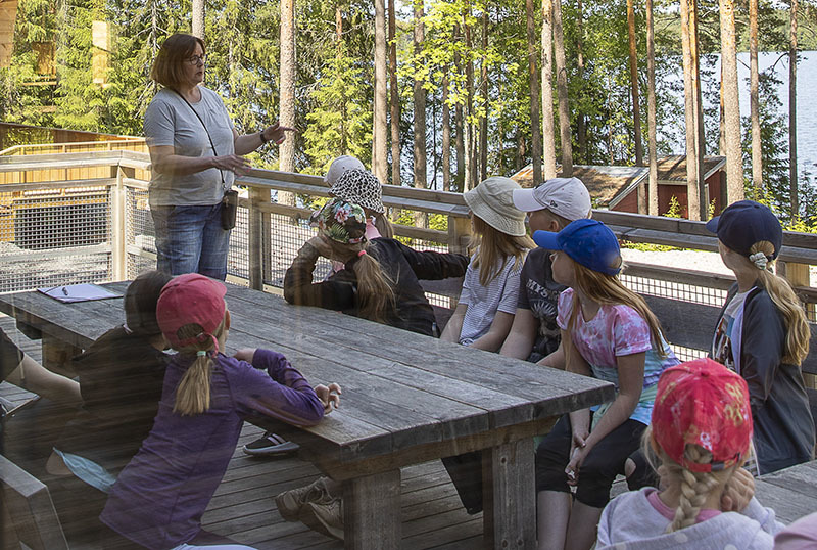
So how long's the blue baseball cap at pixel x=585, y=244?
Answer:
Estimated 0.25 m.
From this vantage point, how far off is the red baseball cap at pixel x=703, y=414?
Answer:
2.91 m or so.
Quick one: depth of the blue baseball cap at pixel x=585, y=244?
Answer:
Approximately 4.13 m.
